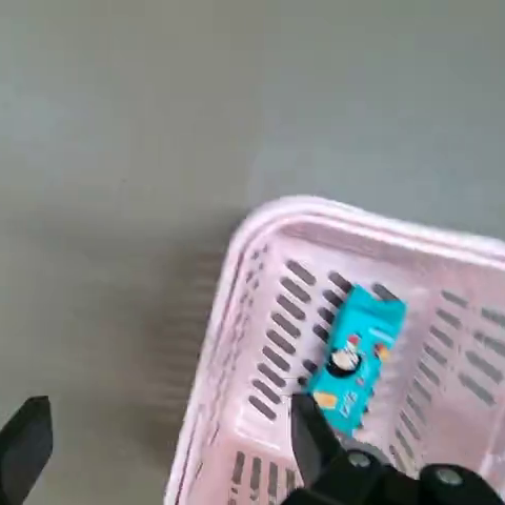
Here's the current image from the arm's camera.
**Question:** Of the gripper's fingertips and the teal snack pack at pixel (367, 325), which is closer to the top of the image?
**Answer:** the teal snack pack at pixel (367, 325)

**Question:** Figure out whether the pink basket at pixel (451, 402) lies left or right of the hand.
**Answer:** right

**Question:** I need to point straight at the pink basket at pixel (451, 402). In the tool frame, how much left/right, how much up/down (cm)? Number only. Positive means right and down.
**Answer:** (19.6, 7.1)

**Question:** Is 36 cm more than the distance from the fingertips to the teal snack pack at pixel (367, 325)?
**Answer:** yes

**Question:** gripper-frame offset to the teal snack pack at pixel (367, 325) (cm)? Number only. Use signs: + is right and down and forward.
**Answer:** (15.8, 3.1, 20.0)

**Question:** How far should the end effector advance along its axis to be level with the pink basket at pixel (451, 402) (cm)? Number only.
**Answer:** 13.5

